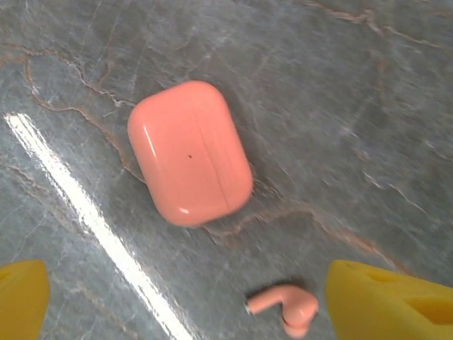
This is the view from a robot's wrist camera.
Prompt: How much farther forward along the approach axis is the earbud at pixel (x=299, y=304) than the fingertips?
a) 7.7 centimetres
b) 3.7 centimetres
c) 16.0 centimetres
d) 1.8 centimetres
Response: b)

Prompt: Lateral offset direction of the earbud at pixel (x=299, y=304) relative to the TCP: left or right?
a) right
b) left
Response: a)

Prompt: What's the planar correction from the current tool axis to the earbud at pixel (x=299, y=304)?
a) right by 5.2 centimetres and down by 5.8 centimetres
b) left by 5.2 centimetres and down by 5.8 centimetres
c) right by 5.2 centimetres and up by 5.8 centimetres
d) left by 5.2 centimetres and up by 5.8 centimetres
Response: a)

